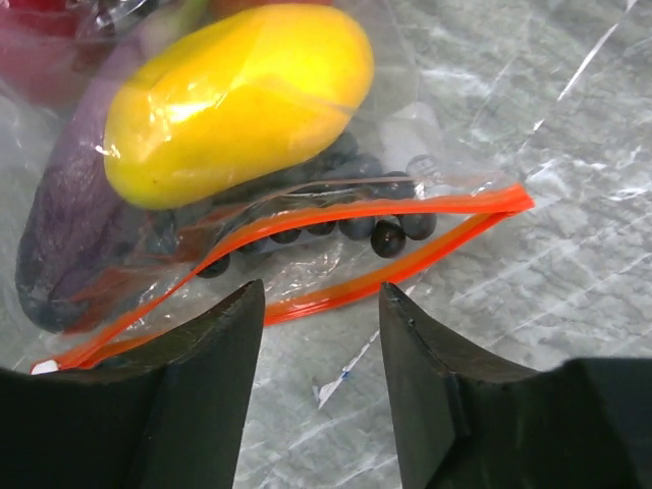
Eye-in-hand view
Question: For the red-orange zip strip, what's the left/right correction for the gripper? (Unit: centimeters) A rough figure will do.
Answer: For the red-orange zip strip: 7 centimetres right.

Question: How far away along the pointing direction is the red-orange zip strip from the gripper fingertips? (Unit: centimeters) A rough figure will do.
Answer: 4 centimetres.

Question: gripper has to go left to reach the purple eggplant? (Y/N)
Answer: Y.

